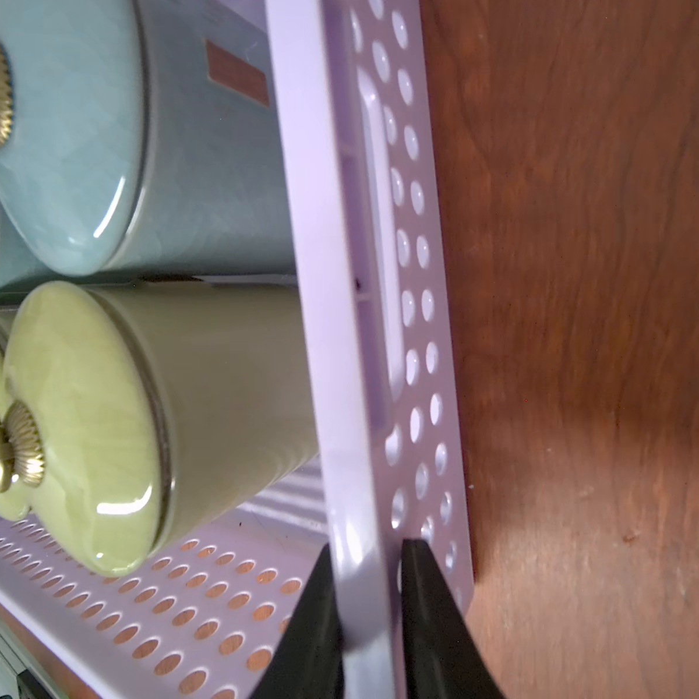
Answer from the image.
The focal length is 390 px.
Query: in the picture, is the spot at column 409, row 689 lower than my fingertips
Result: yes
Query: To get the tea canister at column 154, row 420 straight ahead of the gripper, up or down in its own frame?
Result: up
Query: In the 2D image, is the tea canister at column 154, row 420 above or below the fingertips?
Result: above
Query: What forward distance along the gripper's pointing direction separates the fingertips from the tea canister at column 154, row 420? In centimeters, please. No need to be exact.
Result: 2 cm
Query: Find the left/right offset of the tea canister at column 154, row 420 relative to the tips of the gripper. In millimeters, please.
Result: 59 mm to the left
